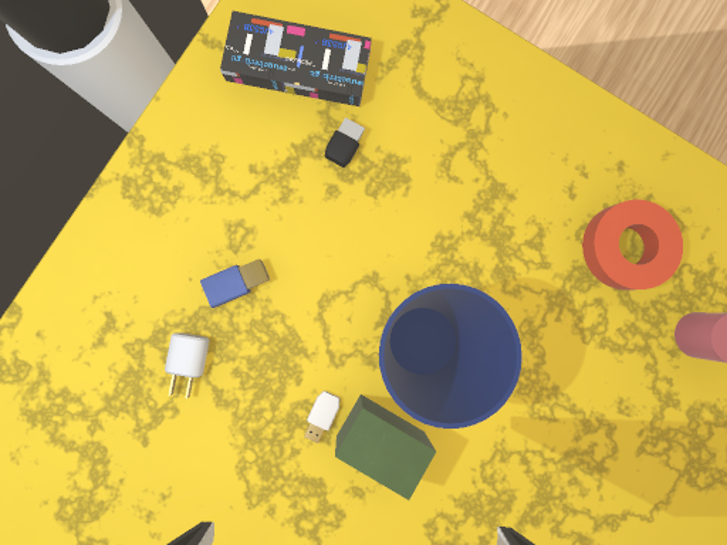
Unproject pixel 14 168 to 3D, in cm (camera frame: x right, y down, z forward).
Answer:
(-43.8, -13.1, 59.8)

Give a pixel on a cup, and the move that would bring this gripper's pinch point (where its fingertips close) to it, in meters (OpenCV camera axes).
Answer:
[450,355], offset (0.071, -0.015, 0.229)

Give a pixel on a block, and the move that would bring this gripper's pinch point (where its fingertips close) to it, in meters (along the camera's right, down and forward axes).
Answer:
[384, 447], offset (0.016, 0.039, 0.178)

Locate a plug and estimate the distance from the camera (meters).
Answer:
(233, 283), 0.364 meters

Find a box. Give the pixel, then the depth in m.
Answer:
(296, 58), 0.369 m

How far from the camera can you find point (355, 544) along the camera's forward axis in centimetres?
36.8

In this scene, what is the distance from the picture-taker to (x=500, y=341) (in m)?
0.30

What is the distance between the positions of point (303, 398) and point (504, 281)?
186 mm

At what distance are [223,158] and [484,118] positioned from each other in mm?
216

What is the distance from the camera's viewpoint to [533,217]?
0.39 m

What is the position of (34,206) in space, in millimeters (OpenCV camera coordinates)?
(-462, -93, 669)

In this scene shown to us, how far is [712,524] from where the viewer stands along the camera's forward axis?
378 millimetres

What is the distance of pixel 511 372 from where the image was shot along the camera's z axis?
0.28 meters

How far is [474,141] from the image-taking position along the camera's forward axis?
0.39 metres

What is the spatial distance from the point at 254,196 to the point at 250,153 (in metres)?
0.04

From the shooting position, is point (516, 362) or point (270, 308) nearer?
point (516, 362)

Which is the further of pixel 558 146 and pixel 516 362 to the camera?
pixel 558 146

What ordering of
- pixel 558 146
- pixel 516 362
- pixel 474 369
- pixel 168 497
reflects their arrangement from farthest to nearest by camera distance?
1. pixel 558 146
2. pixel 168 497
3. pixel 474 369
4. pixel 516 362

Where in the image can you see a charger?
(186,358)

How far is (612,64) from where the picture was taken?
106.7cm

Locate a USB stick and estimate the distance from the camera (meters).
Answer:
(321, 415), 0.366 meters

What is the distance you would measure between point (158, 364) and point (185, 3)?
594 mm

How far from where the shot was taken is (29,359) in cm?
36.8
